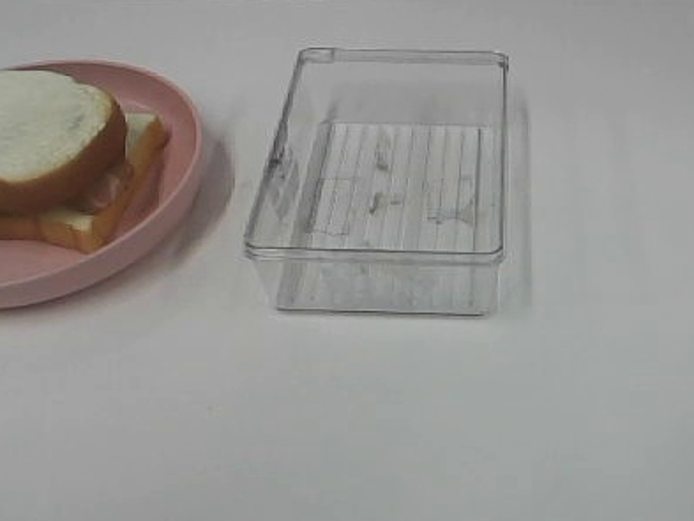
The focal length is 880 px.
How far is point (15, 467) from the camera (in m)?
0.416
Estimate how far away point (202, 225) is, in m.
0.524
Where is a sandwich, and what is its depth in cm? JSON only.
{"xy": [7, 152], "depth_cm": 47.9}
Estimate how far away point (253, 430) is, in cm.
43.0
